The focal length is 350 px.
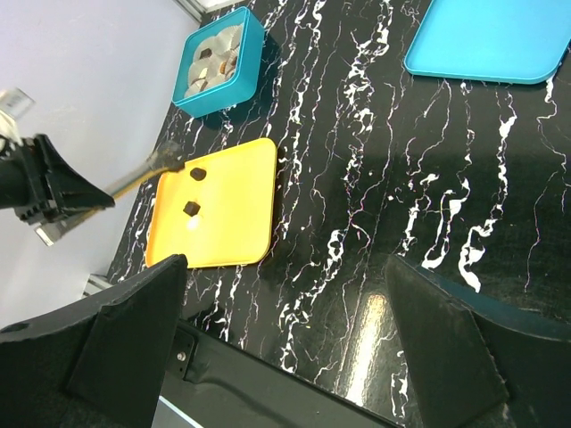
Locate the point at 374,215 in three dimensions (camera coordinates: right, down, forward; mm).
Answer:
(114, -3, 466)

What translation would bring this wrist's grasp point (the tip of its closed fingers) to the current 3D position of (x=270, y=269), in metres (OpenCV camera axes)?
(-0.026, 0.060, 0.385)

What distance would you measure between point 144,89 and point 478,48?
2.409 feet

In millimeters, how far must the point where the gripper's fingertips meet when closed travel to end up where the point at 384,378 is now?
321

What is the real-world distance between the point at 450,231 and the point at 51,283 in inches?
31.67

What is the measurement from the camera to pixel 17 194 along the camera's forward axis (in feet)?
1.304

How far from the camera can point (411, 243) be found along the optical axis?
428mm

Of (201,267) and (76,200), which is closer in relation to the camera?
(76,200)

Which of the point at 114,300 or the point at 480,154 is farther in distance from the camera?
the point at 480,154

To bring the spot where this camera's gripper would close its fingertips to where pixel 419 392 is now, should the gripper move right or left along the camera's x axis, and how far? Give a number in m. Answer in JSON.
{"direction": "right", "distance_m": 0.044}

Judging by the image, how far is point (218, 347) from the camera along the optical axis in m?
0.544

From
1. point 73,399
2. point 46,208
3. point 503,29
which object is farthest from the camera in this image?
point 503,29

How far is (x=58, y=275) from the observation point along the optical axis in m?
0.769

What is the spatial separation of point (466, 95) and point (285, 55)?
355 mm

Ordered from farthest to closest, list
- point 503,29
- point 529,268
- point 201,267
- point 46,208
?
1. point 201,267
2. point 503,29
3. point 46,208
4. point 529,268

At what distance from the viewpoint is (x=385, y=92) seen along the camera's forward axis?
0.513 m

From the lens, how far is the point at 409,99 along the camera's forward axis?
488 millimetres

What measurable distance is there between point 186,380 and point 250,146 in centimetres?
40.8

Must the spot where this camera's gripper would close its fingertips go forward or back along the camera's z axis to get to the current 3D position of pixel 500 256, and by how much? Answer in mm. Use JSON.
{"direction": "forward", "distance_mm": 222}

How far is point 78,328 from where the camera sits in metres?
0.075

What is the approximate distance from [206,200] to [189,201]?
0.034 m

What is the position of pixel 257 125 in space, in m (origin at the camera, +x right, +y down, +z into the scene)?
(-0.059, -0.172, 0.648)

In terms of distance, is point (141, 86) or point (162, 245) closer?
point (162, 245)

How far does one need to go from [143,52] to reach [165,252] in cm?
50.8

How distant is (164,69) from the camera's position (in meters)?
0.890

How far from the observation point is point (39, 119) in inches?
27.47

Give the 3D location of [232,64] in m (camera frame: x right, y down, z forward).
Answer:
(-0.114, -0.309, 0.701)
